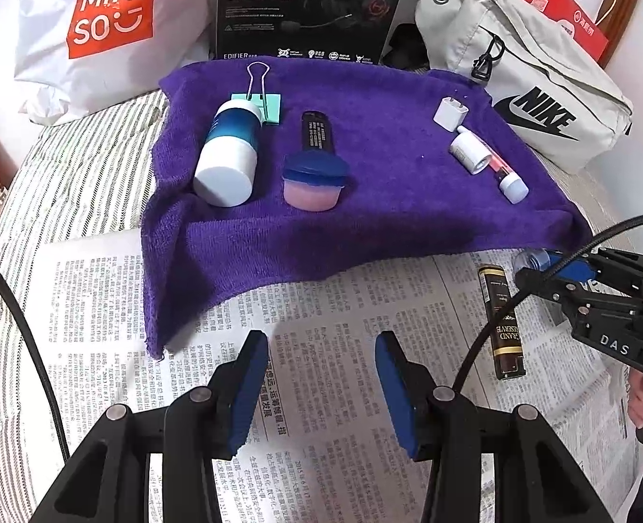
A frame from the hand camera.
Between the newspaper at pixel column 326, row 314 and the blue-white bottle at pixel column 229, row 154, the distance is 10.3 centimeters.
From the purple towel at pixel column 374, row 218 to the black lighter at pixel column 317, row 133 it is 10.2 centimeters.
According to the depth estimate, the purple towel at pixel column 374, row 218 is 14.4 centimeters from the camera.
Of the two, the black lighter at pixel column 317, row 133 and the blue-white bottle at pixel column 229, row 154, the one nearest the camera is the blue-white bottle.
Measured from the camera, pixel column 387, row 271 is 17.3 centimeters away.
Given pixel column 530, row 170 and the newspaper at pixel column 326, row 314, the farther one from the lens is pixel column 530, row 170.
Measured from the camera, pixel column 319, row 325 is 14.9 centimeters away.
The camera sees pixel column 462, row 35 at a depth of 24.2 centimeters.
